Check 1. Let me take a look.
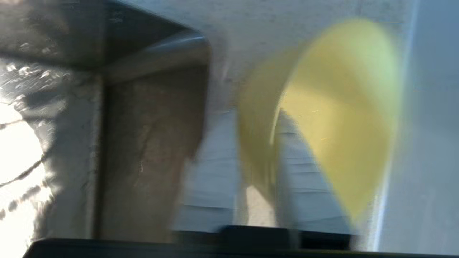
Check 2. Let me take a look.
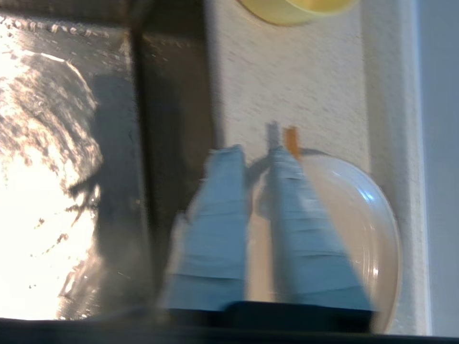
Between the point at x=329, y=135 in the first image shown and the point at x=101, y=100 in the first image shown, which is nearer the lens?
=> The point at x=329, y=135 in the first image shown sits closer.
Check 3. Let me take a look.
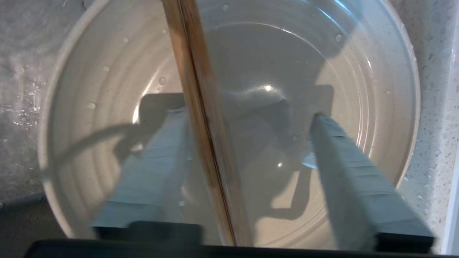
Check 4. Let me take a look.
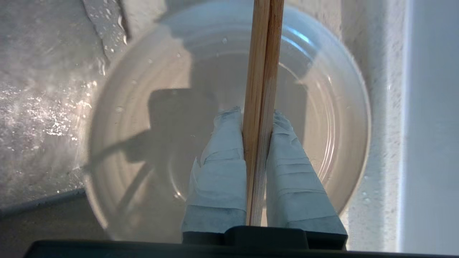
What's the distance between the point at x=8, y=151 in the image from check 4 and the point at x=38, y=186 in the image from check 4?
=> I get 6.4cm.
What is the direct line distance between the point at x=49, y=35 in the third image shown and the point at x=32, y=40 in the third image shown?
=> The distance is about 2.1cm.
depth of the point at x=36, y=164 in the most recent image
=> That's 34.1cm.
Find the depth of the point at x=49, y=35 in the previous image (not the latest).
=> The point at x=49, y=35 in the previous image (not the latest) sits about 29.1cm away.
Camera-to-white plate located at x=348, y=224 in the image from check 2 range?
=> I'd say 27.6cm.
